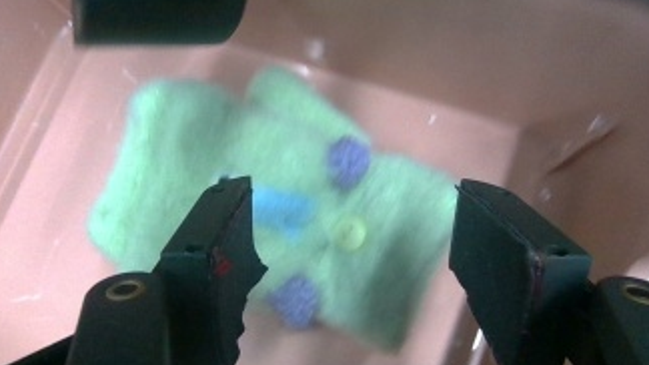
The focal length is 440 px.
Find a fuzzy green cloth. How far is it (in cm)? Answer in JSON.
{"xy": [353, 207], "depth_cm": 14.0}
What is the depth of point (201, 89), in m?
0.143
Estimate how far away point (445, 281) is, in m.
0.162
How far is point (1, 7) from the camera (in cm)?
19.2
